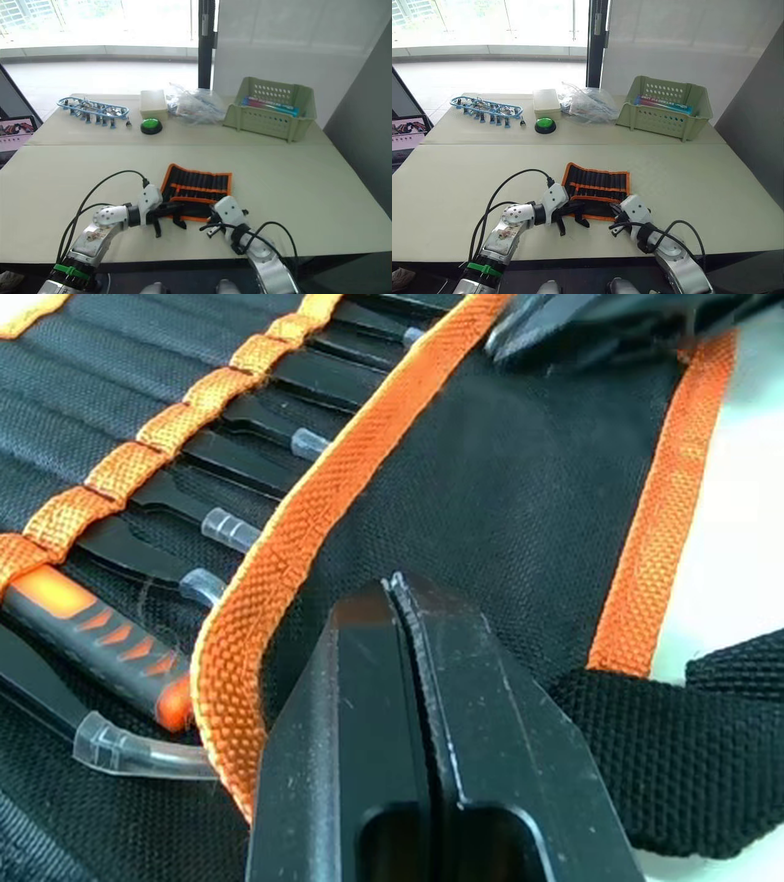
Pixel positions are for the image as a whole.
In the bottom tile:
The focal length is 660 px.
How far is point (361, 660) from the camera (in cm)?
6.7
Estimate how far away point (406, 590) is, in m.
0.08
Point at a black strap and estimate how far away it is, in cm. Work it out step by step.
Location: (733, 704)
Endpoints: (706, 654), (746, 847)
Apparent size = sqrt((746 - 706)^2 + (847 - 654)^2) = 197 px
Physical size ≈ 2.7 cm
Distance = focal length * physical size / apparent size = 660 * 2.7 / 197 = 9.0 cm
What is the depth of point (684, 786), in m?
0.08
